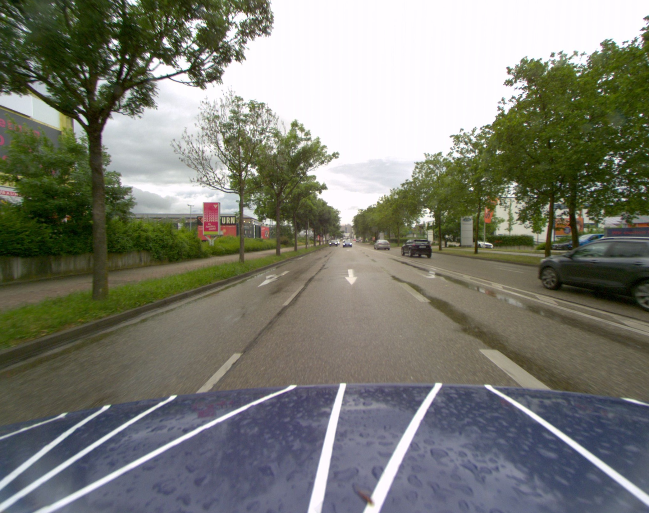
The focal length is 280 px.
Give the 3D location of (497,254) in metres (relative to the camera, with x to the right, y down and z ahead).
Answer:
(15.99, -0.19, 24.85)

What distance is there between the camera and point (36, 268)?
11226 mm

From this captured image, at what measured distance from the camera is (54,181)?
1252cm

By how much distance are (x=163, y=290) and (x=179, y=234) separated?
1250 centimetres

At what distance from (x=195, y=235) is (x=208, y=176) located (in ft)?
27.5

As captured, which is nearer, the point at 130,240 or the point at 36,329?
the point at 36,329

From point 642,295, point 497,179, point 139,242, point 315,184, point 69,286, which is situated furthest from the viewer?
point 315,184

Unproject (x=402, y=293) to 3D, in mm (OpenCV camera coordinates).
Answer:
(2397, 1104, 8488)

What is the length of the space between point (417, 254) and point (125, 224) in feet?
59.0

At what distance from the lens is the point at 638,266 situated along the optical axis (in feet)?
18.1

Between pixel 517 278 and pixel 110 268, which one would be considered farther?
pixel 110 268

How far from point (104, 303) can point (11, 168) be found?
9.13m

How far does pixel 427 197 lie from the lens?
108 feet

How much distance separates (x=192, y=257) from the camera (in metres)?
21.4

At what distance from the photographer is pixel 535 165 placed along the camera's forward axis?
15.8 m

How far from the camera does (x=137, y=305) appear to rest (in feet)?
23.5

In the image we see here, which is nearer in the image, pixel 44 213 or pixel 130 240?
pixel 44 213

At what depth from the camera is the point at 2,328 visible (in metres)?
5.05

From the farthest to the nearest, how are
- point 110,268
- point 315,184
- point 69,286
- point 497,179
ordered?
point 315,184 → point 497,179 → point 110,268 → point 69,286

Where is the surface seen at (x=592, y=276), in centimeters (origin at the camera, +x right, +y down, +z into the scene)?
(637, 47, 627)

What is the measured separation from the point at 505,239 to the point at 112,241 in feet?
164

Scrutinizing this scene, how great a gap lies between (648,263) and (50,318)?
12.1 m

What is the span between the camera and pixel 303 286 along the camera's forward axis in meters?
10.4
